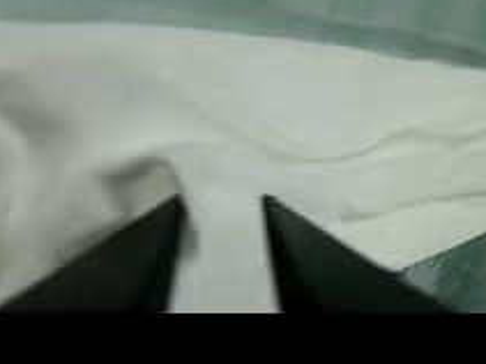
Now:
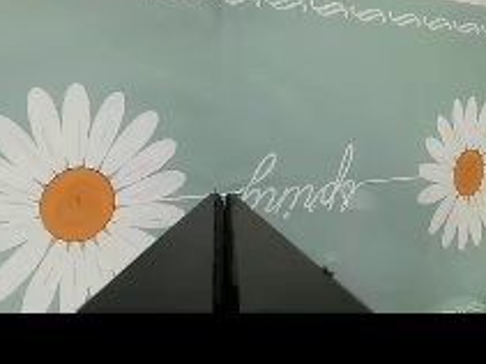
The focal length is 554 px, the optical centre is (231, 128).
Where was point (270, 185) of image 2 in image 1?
out of view
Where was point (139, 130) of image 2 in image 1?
out of view
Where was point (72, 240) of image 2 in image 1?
out of view
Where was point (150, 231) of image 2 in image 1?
out of view
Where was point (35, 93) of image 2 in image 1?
out of view
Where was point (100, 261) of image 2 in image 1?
out of view
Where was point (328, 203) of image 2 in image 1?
out of view
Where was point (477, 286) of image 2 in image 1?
out of view
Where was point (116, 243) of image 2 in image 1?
out of view
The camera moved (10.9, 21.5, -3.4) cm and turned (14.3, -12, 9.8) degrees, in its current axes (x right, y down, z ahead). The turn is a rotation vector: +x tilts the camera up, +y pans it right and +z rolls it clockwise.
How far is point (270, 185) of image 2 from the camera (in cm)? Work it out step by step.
In image 1: out of view, so can't triangulate
Depth by eye ~ 34.4 cm
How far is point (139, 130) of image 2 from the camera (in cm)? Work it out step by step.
In image 1: out of view, so can't triangulate
Depth by eye ~ 29.5 cm
